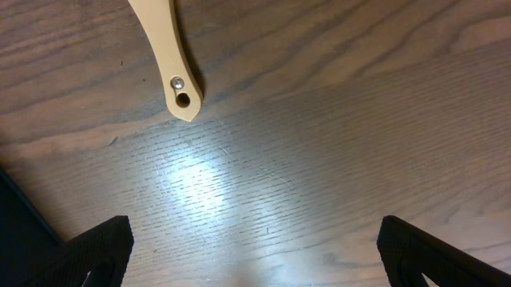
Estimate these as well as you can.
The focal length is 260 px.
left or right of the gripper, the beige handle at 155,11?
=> Left, that's it.
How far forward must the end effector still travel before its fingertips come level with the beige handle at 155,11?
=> About 0.109 m along the axis.
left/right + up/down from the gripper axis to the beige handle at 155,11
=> Go 0.062 m left and 0.079 m up.
